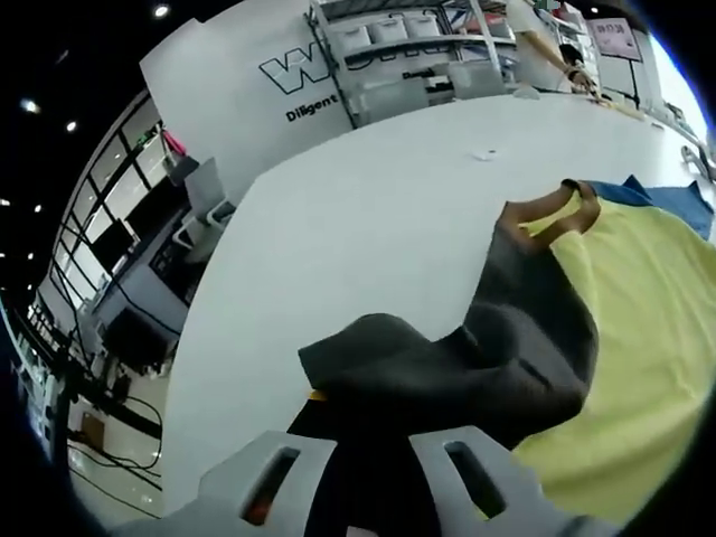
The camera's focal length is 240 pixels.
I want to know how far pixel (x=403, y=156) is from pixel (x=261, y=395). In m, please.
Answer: 0.39 m
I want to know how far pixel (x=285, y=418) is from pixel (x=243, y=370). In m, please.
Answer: 0.06 m
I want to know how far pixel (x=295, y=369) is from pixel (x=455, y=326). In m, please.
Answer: 0.11 m
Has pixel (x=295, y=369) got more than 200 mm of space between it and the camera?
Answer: No
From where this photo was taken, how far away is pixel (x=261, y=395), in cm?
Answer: 14 cm
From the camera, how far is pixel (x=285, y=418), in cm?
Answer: 12 cm
